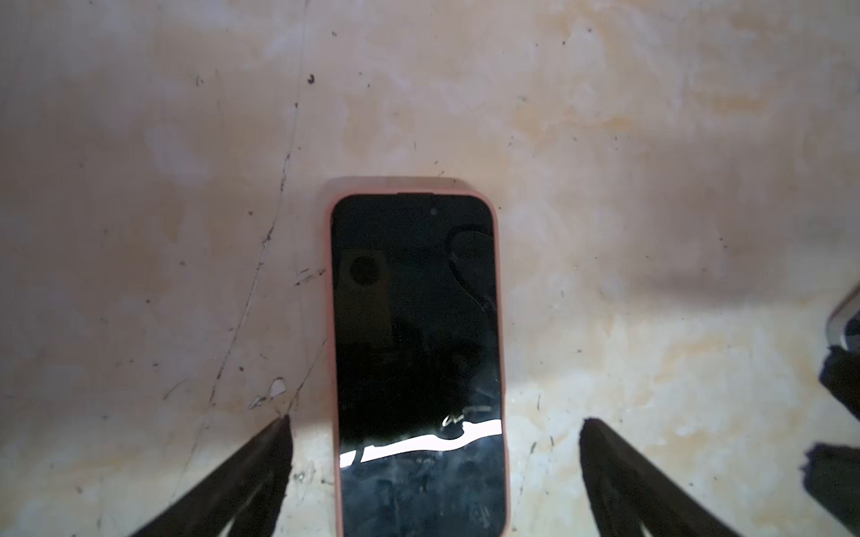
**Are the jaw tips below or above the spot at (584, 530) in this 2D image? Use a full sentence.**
In the 2D image, the jaw tips are above the spot at (584, 530).

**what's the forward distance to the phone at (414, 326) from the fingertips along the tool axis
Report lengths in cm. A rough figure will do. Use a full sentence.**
The phone at (414, 326) lies ahead of the gripper tips, along the gripper axis, by 4 cm.

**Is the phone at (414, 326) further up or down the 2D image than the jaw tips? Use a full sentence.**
The phone at (414, 326) is further up in the 2D image.

